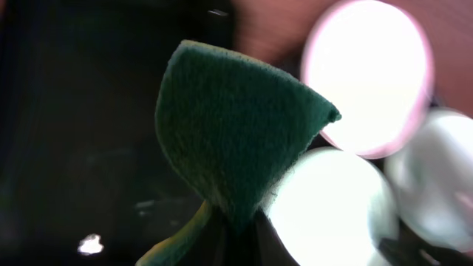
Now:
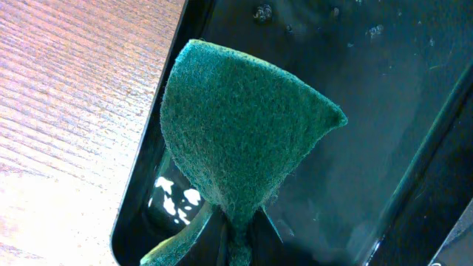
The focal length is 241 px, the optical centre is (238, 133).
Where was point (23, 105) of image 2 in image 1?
out of view
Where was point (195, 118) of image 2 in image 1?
moved
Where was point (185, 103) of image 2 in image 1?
moved
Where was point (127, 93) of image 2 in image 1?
out of view
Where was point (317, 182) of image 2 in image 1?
[138, 182]
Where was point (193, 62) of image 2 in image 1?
moved
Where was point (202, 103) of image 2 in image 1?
moved
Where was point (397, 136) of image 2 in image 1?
hidden
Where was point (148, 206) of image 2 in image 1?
out of view
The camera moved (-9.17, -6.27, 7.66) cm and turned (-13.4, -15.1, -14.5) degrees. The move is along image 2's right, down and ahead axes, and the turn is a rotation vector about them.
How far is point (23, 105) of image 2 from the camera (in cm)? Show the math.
In image 1: out of view, so can't triangulate
Estimated depth ≈ 14.9 cm
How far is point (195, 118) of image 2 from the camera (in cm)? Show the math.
In image 1: it moved, so can't triangulate
Estimated depth ≈ 8.9 cm
